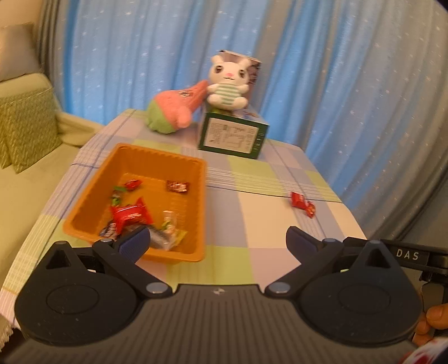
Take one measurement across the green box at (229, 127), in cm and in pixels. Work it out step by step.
Actual span ≈ 21.5 cm
Edge pixels: (199, 123), (266, 134)
Span in the image = √((266 − 199)² + (134 − 123)²) = 68 px
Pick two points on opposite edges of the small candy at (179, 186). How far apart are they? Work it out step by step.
Actual span ≈ 5.1 cm
Edge pixels: (166, 185), (188, 188)
Span in the image = √((188 − 166)² + (188 − 185)²) = 22 px
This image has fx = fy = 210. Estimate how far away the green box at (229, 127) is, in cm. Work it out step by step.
Depth = focal length × actual span / span in the image = 210 × 21.5 / 68 = 66.4 cm
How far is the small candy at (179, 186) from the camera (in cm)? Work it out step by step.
Depth = focal length × actual span / span in the image = 210 × 5.1 / 22 = 48.7 cm
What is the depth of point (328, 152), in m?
0.981
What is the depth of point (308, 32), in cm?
71.0
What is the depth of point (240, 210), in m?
0.478
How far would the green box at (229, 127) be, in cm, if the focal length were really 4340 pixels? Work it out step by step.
Depth = focal length × actual span / span in the image = 4340 × 21.5 / 68 = 1372.2 cm
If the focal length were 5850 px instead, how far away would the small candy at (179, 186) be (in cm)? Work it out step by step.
Depth = focal length × actual span / span in the image = 5850 × 5.1 / 22 = 1356.1 cm
